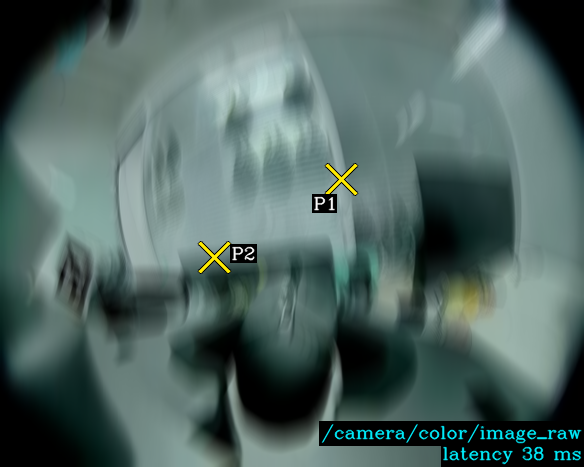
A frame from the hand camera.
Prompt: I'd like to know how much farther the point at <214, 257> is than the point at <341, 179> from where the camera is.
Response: The distance from the camera to the point at <214, 257> exceeds that to the point at <341, 179> by 21.3 cm.

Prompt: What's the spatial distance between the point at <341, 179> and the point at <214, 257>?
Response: Measured point to point, the point at <341, 179> and the point at <214, 257> are 66.3 cm apart.

